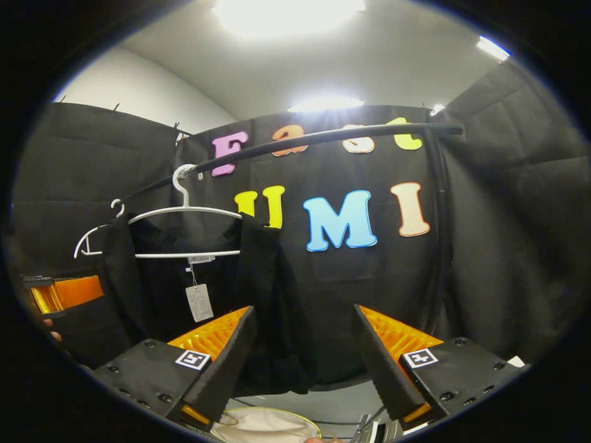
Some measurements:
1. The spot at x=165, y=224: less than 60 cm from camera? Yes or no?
No.
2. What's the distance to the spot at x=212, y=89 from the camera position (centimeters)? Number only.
223.2
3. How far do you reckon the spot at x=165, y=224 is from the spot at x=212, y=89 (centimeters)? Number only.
265.0
